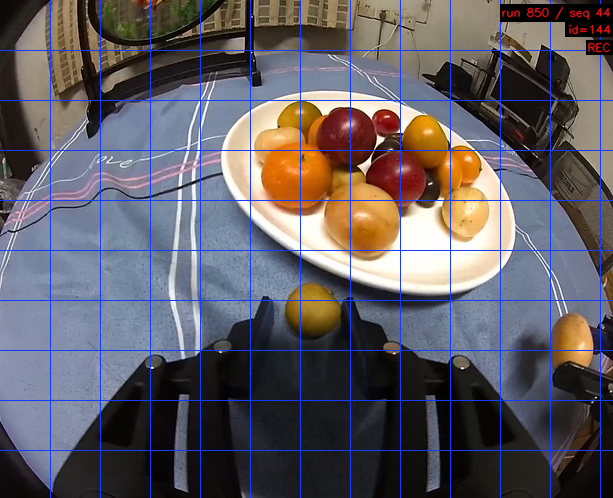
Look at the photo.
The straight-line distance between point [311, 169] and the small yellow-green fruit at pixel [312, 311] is 8.0 cm.
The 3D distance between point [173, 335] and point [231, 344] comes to 5.2 cm.
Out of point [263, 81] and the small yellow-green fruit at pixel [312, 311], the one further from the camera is point [263, 81].
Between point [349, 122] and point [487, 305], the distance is 15.5 cm.
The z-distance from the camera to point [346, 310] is 10.9 cm.
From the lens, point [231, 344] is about 7.9 cm away.
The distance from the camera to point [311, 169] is 13.5 cm.
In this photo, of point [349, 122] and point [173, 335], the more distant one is point [349, 122].
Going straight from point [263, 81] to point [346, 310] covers 42.6 cm.
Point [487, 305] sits 12.5 cm from the camera.
